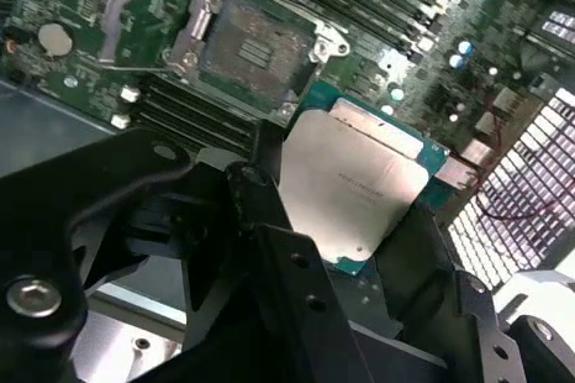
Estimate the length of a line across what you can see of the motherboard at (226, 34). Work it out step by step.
Physical size ≈ 31.7 cm
Opposite edges: (5, 34), (523, 34)
Apparent size = 523 - 5 = 518 px
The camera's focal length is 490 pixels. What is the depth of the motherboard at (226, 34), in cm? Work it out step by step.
Distance = focal length × physical size / apparent size = 490 × 31.7 / 518 = 30.0 cm
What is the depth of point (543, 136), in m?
0.28
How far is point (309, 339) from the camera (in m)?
0.07
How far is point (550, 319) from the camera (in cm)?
44.7
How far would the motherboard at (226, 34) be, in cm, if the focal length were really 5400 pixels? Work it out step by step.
Distance = focal length × physical size / apparent size = 5400 × 31.7 / 518 = 330.5 cm
